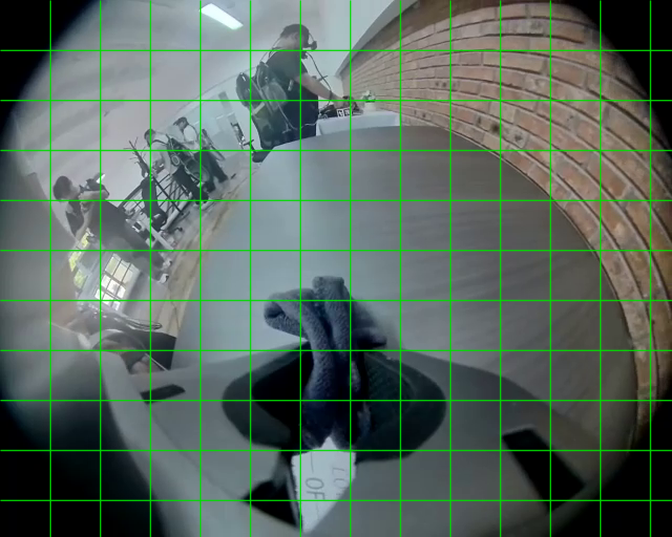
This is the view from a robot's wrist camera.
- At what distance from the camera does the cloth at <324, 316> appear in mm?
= 95
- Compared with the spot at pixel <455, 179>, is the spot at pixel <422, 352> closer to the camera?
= Yep.
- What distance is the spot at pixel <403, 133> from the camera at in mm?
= 464
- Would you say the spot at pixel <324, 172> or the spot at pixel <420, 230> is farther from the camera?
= spot at pixel <324, 172>
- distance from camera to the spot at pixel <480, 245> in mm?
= 159
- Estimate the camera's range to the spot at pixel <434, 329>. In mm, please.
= 122
